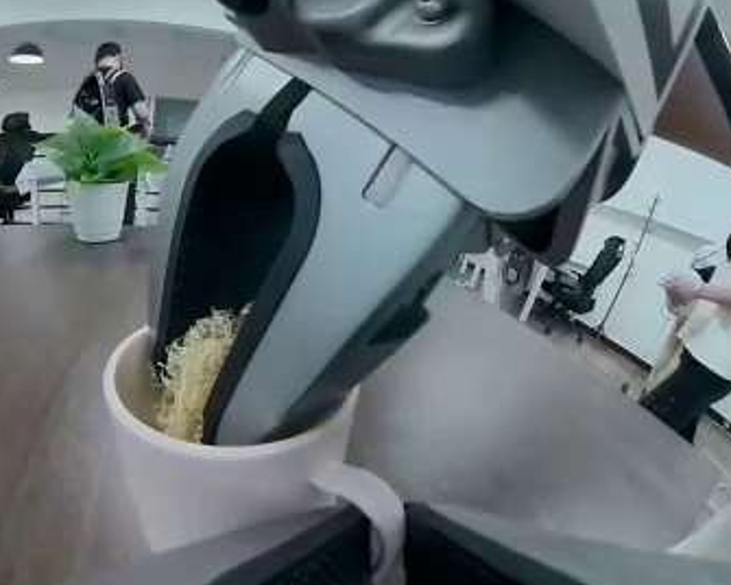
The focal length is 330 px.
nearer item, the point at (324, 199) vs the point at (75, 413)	the point at (324, 199)
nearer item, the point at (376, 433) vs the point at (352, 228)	the point at (352, 228)
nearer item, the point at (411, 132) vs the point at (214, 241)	the point at (411, 132)
